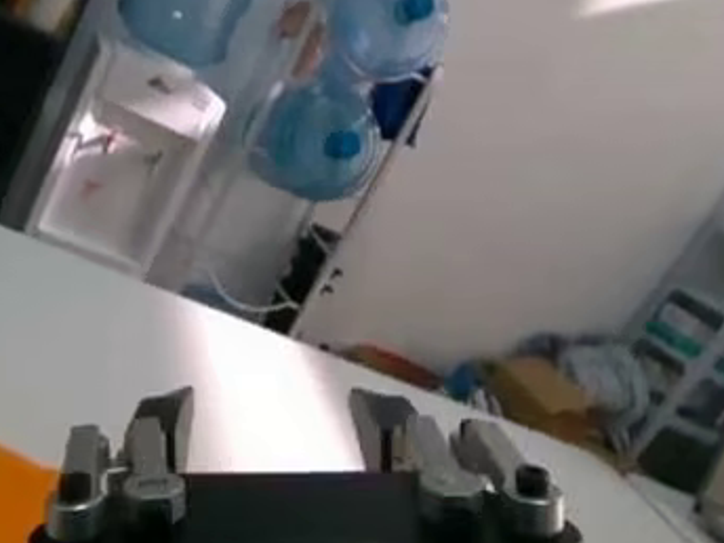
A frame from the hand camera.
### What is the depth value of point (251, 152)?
1.62m

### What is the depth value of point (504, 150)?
2.20m

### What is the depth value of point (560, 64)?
2.14m

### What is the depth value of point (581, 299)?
2.56m

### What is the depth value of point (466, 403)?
2.21m

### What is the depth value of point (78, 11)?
1.40m

